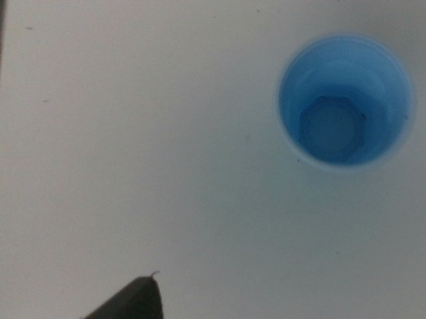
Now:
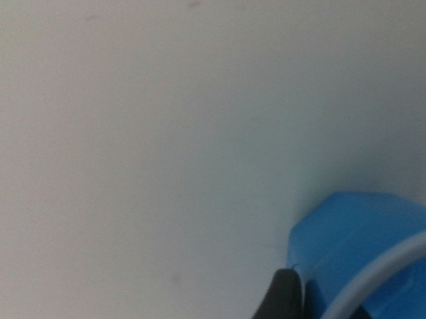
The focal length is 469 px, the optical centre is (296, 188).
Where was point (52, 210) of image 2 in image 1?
[196, 102]
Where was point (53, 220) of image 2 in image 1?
[196, 107]
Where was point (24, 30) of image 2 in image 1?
[192, 17]
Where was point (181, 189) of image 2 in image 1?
[259, 93]
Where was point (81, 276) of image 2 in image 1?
[206, 137]
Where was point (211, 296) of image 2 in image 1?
[272, 153]
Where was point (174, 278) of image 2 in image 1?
[253, 141]
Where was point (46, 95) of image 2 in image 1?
[199, 46]
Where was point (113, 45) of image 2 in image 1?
[232, 23]
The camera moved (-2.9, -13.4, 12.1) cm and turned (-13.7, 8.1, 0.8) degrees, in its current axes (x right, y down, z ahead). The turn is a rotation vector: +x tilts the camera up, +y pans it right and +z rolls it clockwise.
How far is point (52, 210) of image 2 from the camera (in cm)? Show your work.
Same point in image 1: (196, 102)
Lens distortion: small
With the camera's turn undone = (196, 102) rotated by (13.7, -8.1, -0.8) degrees = (110, -27)
Parallax in y = -27 - 210 = -237 px
Pixels from centre = -27 - 188 = -215 px
Depth = (focal length * move down - pixels from centre * move ahead) / parallax = (469 * (-13.4) - (-215) * 12.1) / (-237) = (-6284.6 - (-2601.5)) / (-237) = -3683.1 / (-237) = 15.5 cm
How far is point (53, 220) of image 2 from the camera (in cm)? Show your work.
Same point in image 1: (196, 107)
Lens distortion: small
With the camera's turn undone = (196, 107) rotated by (13.7, -8.1, -0.8) degrees = (111, -21)
Parallax in y = -21 - 220 = -241 px
Pixels from centre = -21 - 188 = -209 px
Depth = (focal length * move down - pixels from centre * move ahead) / parallax = (469 * (-13.4) - (-209) * 12.1) / (-241) = (-6284.6 - (-2528.9)) / (-241) = -3755.7 / (-241) = 15.6 cm
